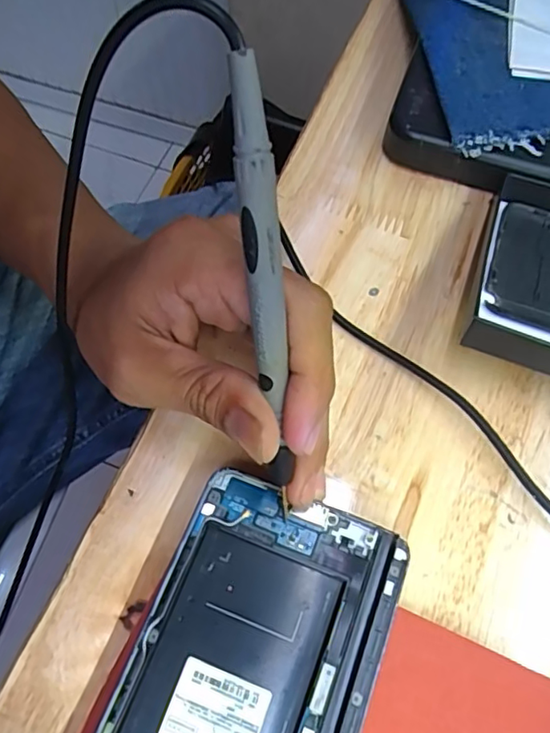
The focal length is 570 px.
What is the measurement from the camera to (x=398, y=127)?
0.922 ft

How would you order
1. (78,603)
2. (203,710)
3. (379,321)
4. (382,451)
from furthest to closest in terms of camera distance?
(379,321) → (382,451) → (78,603) → (203,710)

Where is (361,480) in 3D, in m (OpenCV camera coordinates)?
(0.034, 0.045, 0.225)

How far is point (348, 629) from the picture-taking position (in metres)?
0.19

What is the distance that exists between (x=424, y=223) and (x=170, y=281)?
0.15 m

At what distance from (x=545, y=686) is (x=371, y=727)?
0.196 ft

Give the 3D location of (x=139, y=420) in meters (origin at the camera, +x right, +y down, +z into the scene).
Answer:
(-0.104, 0.041, 0.436)

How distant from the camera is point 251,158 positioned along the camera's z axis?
13.7 centimetres

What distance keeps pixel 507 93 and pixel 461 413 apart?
0.17m

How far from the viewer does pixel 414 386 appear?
240 mm

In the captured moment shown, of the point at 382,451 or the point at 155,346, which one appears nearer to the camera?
the point at 155,346

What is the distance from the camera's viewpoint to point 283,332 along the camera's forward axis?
0.17m

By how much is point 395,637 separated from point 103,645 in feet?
0.34

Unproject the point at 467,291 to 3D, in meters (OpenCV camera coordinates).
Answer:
(0.087, -0.034, 0.260)

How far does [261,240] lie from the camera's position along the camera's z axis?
14.8cm

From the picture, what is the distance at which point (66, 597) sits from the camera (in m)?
0.21

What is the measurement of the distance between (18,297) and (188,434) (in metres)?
0.26

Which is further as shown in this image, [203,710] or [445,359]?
[445,359]

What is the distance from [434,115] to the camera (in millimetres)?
275

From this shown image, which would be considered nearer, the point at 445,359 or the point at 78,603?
the point at 78,603

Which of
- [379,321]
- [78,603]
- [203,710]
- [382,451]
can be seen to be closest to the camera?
[203,710]

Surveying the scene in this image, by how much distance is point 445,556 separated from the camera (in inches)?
8.42

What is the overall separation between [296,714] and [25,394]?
309 mm
